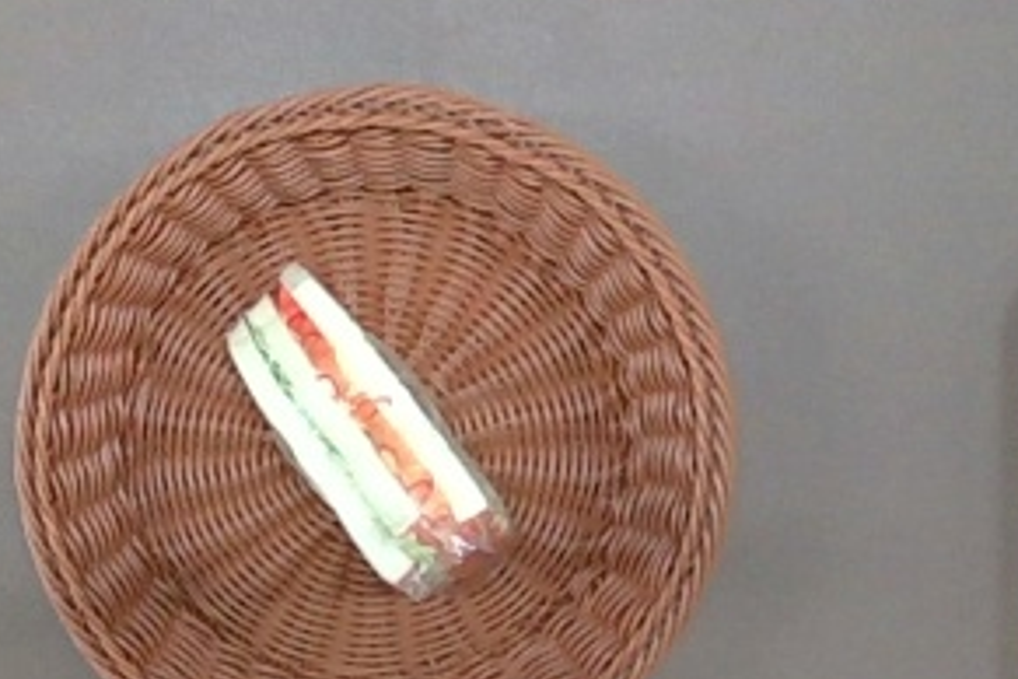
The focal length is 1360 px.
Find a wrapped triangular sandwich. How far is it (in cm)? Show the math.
Pixel: (362, 432)
Edge pixels: (305, 470), (414, 388)
Size in the image = √((414 − 305)² + (470 − 388)²) = 136 px
Physical size ≈ 5.2 cm
Distance = focal length × physical size / size in the image = 1360 × 5.2 / 136 = 52.0 cm
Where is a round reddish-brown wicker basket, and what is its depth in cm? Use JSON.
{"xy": [138, 544], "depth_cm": 60.2}
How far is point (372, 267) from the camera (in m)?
0.58
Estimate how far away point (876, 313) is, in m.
0.60
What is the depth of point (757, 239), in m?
0.59
